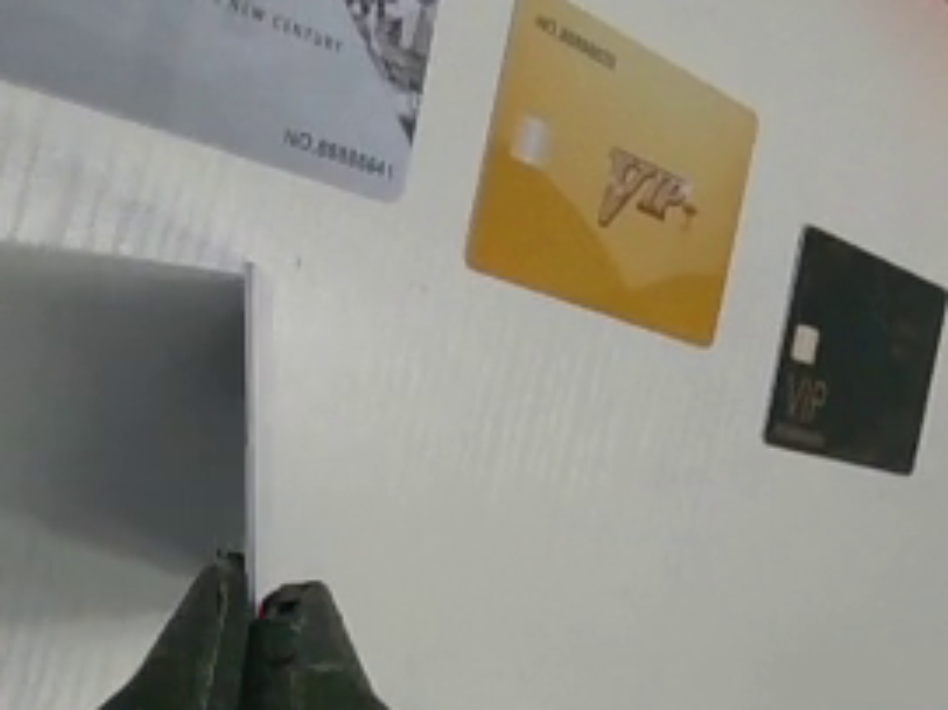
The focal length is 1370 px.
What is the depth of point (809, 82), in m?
0.320
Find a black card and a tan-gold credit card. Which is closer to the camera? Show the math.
Black card: at (862, 337), depth ~ 35.5 cm
Tan-gold credit card: at (613, 187), depth ~ 27.4 cm
Depths: 27.4 < 35.5
Closer to the camera: tan-gold credit card
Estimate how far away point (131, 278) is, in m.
0.200
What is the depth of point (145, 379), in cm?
20.5
